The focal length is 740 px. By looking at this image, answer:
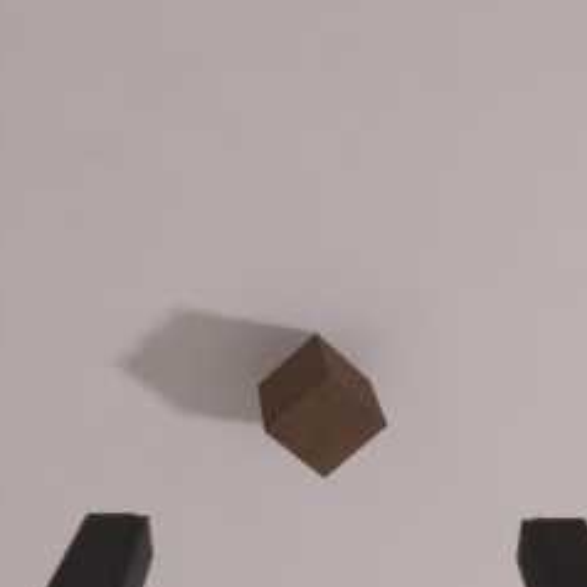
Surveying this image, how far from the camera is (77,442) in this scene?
0.290 metres

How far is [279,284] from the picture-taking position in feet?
0.894

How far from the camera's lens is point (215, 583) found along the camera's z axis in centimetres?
32.8

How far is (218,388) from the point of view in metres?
0.287

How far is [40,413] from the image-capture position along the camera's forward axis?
283 mm

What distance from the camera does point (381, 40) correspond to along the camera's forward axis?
0.793 feet

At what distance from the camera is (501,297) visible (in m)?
0.285

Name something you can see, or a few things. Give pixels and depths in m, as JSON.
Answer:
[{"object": "cube", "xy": [319, 405], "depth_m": 0.258}]
